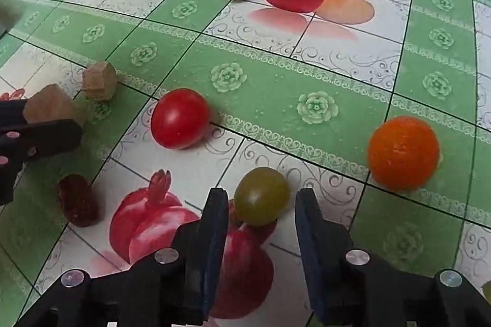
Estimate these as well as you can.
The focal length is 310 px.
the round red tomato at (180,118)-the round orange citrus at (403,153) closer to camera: the round orange citrus
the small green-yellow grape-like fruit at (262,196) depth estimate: 0.131 meters
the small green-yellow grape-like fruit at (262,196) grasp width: 0.024 meters
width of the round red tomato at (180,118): 0.033 meters
